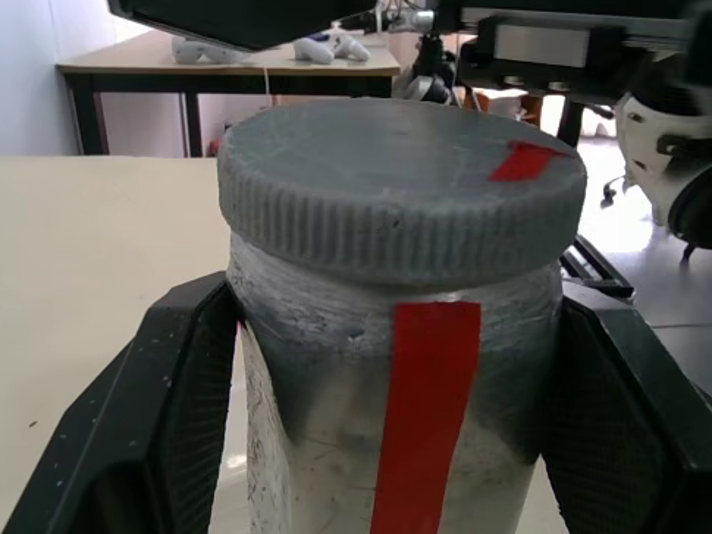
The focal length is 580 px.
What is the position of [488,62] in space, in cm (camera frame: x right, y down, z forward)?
(2.9, -4.5, 12.5)

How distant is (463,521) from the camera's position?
0.267ft

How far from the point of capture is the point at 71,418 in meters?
0.065

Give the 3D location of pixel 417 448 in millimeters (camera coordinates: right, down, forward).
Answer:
(8, 22, 72)

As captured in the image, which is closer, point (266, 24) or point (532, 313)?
point (532, 313)

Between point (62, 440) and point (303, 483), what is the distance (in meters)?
0.032

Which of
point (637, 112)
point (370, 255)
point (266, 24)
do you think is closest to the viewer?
point (370, 255)

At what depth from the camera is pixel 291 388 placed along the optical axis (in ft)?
0.246

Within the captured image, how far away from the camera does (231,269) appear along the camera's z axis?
0.085m

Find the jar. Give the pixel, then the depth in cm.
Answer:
[388, 489], 7.5 cm

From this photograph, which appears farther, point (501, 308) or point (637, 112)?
point (637, 112)

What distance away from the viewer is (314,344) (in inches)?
2.75

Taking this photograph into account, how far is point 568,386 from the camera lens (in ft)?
0.262

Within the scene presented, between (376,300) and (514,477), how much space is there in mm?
38

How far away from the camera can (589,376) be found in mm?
74

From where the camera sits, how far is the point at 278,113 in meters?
0.093

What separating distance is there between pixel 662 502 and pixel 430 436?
0.025 m

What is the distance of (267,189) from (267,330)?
2.0 cm
